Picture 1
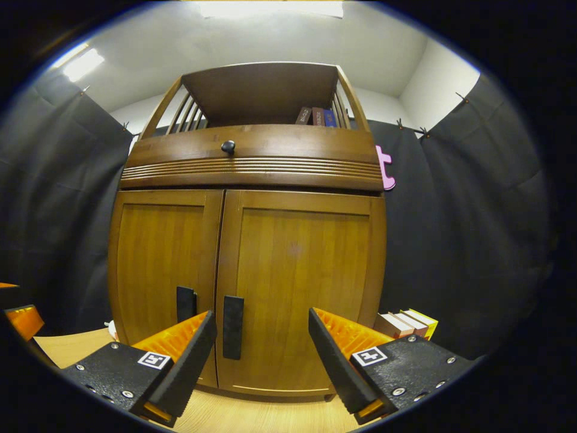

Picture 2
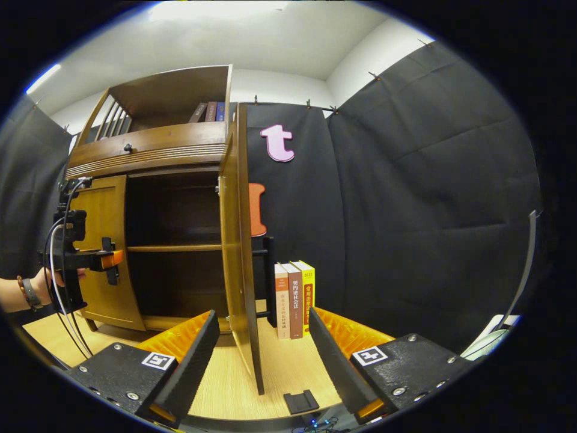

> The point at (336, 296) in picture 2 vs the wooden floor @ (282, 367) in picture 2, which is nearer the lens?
the wooden floor @ (282, 367) in picture 2
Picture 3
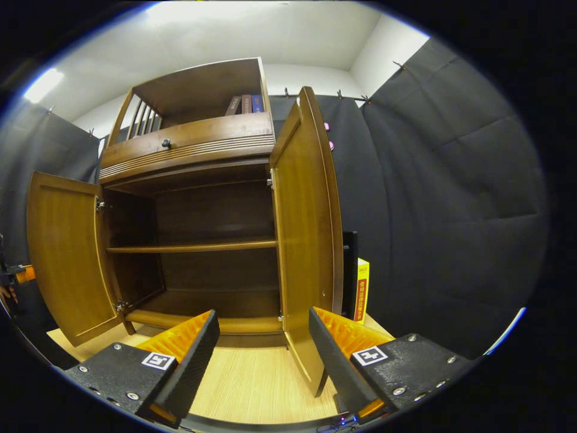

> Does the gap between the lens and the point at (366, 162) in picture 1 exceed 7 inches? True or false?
true
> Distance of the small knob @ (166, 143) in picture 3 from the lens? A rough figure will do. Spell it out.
sixteen inches
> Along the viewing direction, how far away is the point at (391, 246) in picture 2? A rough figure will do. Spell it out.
thirty-three inches
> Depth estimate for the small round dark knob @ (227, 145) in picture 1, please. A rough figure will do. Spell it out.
thirteen inches
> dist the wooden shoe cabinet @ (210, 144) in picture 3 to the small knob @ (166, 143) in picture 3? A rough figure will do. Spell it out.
five inches
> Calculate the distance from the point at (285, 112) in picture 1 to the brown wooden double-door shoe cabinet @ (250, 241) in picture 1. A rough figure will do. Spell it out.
thirty-one inches
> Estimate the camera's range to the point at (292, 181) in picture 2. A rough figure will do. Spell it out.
forty-four inches
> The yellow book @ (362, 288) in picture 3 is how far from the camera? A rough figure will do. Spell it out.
twenty inches
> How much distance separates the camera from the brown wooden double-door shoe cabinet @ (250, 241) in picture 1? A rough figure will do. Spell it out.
twelve inches
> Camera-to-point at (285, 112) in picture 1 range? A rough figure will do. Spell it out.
thirty-two inches
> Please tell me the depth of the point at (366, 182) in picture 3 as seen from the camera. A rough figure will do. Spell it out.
forty-one inches
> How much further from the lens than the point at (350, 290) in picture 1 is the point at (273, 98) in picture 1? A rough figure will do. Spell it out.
sixteen inches
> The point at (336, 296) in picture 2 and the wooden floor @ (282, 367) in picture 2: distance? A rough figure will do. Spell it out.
thirty inches
